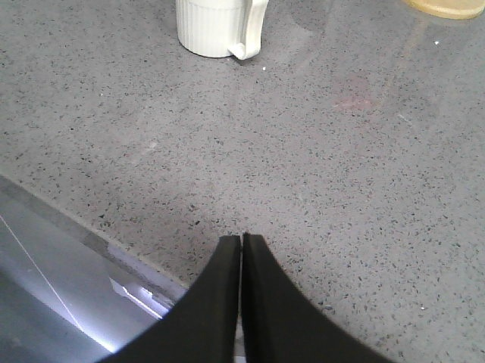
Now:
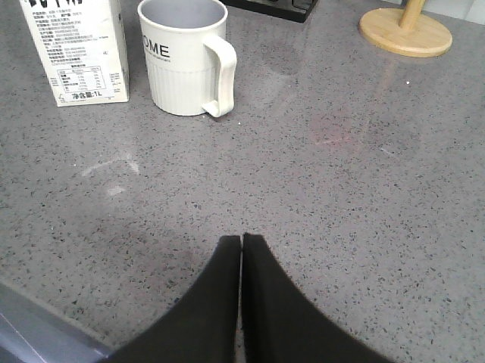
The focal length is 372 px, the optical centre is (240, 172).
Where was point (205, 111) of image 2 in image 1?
[231, 54]
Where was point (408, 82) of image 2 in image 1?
[436, 42]
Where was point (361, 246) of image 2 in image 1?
[377, 191]
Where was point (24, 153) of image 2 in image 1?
[53, 80]
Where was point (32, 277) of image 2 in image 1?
[62, 191]
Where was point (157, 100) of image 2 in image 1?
[183, 39]
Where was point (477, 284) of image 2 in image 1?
out of view
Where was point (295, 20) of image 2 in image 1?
out of view
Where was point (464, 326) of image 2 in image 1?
[471, 269]
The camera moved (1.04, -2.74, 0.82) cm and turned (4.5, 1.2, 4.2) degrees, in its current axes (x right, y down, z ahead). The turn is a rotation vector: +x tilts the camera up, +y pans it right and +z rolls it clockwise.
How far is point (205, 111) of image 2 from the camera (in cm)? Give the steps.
Match in image 1: (231, 54)
Lens distortion: small
With the camera's turn undone = (231, 54) rotated by (-4.5, -1.2, -4.2) degrees = (216, 87)
Parallax in y = 87 - 111 = -24 px
Pixels from centre = 87 - 172 = -85 px
Depth = (focal length * move down - pixels from centre * move ahead) / parallax = (372 * (-2.74) - (-85) * 0.82) / (-24) = (-1019.28 - (-69.7)) / (-24) = -949.58 / (-24) = 39.6 cm
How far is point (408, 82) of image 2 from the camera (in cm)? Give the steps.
Match in image 1: (436, 42)
Lens distortion: small
With the camera's turn undone = (436, 42) rotated by (-4.5, -1.2, -4.2) degrees = (413, 62)
Parallax in y = 62 - 82 = -20 px
Pixels from centre = 62 - 172 = -110 px
Depth = (focal length * move down - pixels from centre * move ahead) / parallax = (372 * (-2.74) - (-110) * 0.82) / (-20) = (-1019.28 - (-90.2)) / (-20) = -929.08 / (-20) = 46.5 cm
